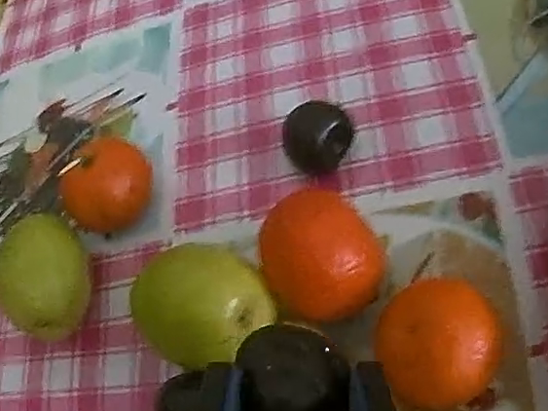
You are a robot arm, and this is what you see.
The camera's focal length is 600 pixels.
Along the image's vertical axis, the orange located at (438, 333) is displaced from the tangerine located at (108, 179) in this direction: down.
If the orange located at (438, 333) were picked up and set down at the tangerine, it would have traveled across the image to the left.
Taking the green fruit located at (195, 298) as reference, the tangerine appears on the left side in the photo.
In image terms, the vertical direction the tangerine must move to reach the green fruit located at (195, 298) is down.
